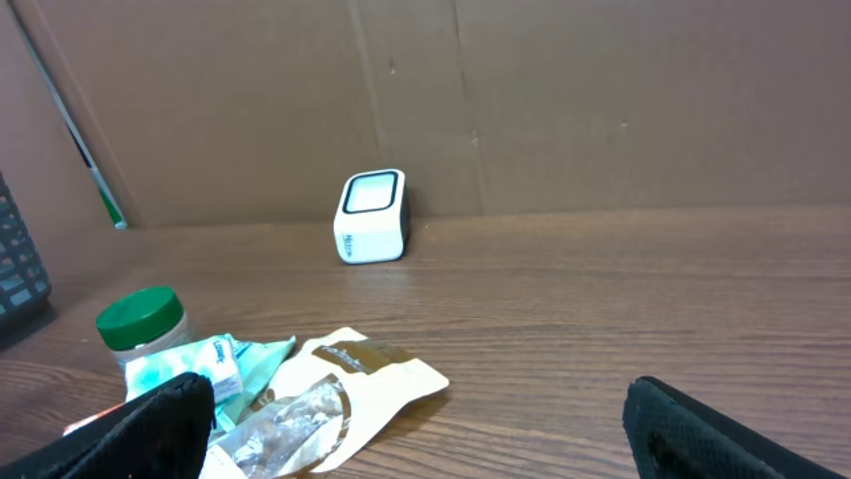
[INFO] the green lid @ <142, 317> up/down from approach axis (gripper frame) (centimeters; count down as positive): 14.5
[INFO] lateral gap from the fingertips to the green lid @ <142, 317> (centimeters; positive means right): -24.3
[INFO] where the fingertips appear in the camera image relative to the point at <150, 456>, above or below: above
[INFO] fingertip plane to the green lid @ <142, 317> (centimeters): 23.5
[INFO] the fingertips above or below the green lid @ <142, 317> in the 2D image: below
